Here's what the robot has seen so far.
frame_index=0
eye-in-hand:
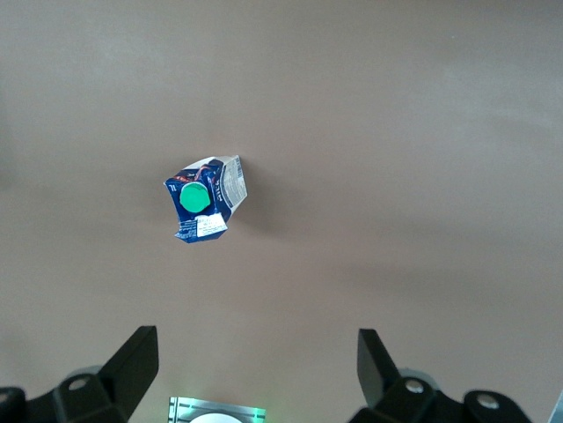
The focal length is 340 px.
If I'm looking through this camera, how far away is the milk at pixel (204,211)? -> Depth: 386mm.
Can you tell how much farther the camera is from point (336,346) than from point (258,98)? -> 110mm, approximately.
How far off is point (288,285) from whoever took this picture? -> Somewhere near 616mm.
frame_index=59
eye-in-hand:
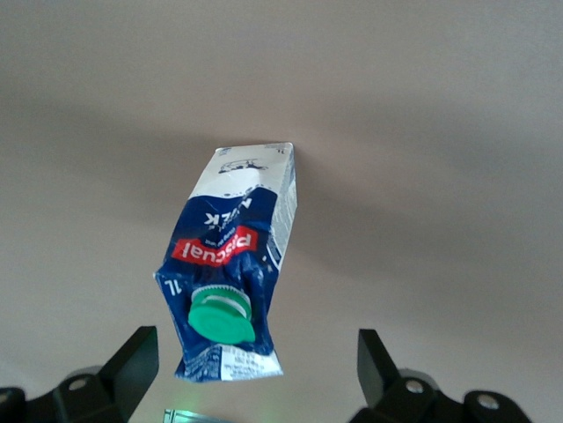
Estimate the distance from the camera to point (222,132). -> Looks like 319mm.
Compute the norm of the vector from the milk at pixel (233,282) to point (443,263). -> I get 293mm.
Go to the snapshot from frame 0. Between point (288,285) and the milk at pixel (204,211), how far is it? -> ~283mm
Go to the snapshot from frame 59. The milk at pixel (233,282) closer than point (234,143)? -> Yes.
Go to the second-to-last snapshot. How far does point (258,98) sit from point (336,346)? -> The distance is about 469mm.
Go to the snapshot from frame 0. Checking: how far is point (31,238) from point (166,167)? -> Around 282mm.
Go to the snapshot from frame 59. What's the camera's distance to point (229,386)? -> Depth: 519mm.
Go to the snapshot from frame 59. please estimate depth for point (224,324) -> 164mm or so.
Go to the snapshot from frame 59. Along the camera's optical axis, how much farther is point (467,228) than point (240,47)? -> Close to 71mm.
